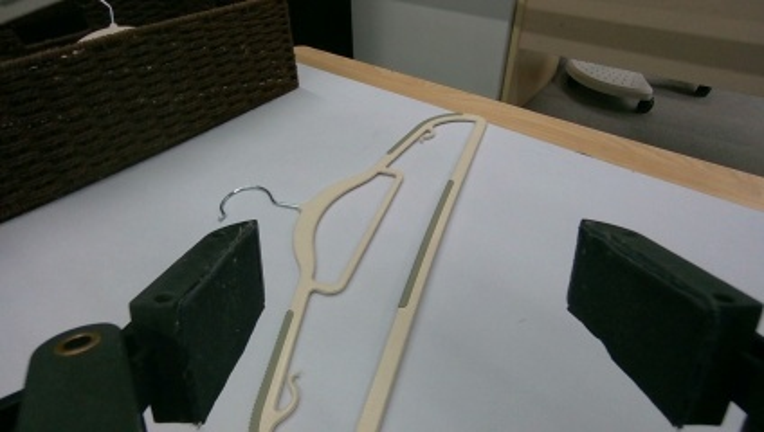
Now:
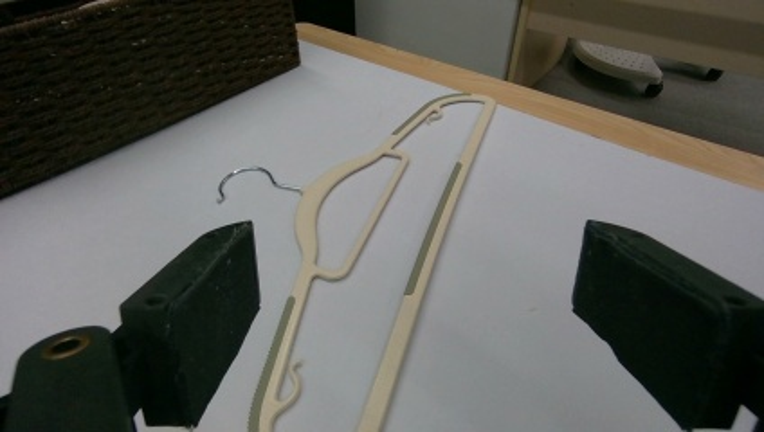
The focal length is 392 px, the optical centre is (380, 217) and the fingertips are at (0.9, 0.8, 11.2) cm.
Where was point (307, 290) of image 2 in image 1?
[305, 304]
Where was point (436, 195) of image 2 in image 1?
[429, 211]
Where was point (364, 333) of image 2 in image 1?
[360, 345]
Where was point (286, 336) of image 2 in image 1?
[284, 349]
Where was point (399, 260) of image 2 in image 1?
[393, 274]
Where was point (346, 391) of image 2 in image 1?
[343, 401]
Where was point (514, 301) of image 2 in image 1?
[506, 311]
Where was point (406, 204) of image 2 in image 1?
[400, 220]
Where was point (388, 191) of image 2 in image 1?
[383, 208]
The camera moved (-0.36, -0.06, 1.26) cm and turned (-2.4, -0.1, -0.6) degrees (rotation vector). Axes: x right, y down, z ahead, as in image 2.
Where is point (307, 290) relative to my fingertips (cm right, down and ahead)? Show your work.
In image 1: (305, 304)
Lens distortion: small
Corrected for the turn = (305, 304) rotated by (2.4, 0.1, 0.6) degrees = (306, 286)
Parallax in y = 286 - 290 = -4 px, too small to triangulate
Depth ≈ 26.5 cm
Right of the camera = (x - centre x) * depth / focal length = (307 - 380) * 26.5 / 392 = -4.9 cm
Down from the camera = (y - centre y) * depth / focal length = (290 - 217) * 26.5 / 392 = 4.9 cm
From the fingertips = (right, down, depth) - fingertips = (-4.9, 4.9, 26.5) - (0.9, 0.8, 11.2) = (-5.8, 4.1, 15.3) cm
Between the fingers? no
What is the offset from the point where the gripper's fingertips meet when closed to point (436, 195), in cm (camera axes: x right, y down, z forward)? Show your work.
In image 1: (429, 211)
Lens distortion: small
Corrected for the turn = (429, 211) rotated by (2.4, 0.1, 0.6) degrees = (430, 195)
Parallax in x = 430 - 436 = -6 px, too small to triangulate
Depth ≈ 32.9 cm
Right of the camera = (x - centre x) * depth / focal length = (436 - 380) * 32.9 / 392 = 4.7 cm
Down from the camera = (y - centre y) * depth / focal length = (195 - 217) * 32.9 / 392 = -1.8 cm
From the fingertips = (right, down, depth) - fingertips = (4.7, -1.8, 32.9) - (0.9, 0.8, 11.2) = (3.8, -2.6, 21.7) cm
Between the fingers? no
